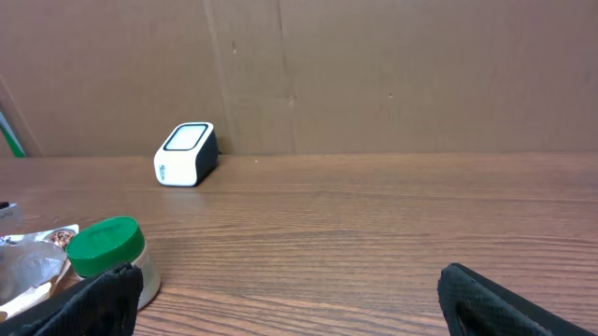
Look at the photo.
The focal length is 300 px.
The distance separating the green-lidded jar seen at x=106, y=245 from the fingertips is 272 mm.
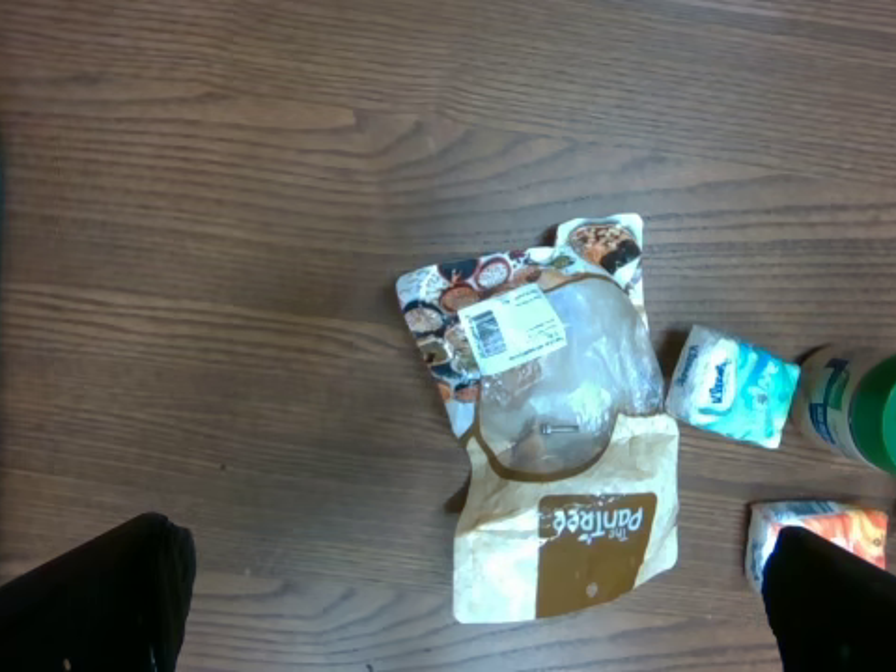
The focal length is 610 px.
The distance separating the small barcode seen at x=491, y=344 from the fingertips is 223 mm.
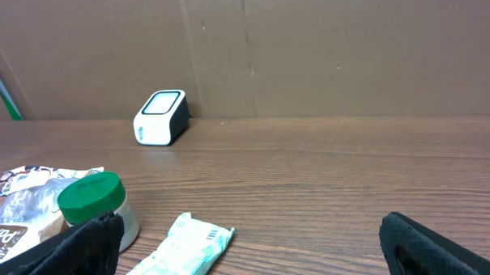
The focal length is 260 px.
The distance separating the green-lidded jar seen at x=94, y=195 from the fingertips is 274 mm.
